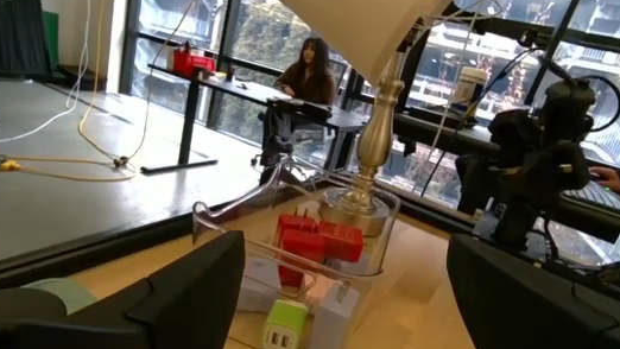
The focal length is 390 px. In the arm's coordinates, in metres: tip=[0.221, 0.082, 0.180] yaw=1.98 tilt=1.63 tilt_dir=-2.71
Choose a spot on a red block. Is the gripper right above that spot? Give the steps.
Red block: at (343, 238)
Spot straight below the gripper: below the picture
Error right in the picture: about 0.066 m
Error up in the picture: about 0.321 m
Picture right, in the arm's axes = (cos(yaw), sin(yaw)) = (cos(1.98), sin(1.98)) = (-0.398, 0.917)
Picture up, in the arm's axes = (-sin(yaw), cos(yaw)) = (-0.917, -0.398)
Move = error right * picture right + error up * picture up = 0.066 * (-0.398, 0.917) + 0.321 * (-0.917, -0.398) = (-0.321, -0.067) m
New position = tip + move = (0.221, 0.082) + (-0.321, -0.067) = (-0.100, 0.015) m
Distance to move = sqrt((-0.321)^2 + (-0.067)^2) = 0.328 m
Lined up (within 0.02 m)? 0.328 >= 0.02, so no
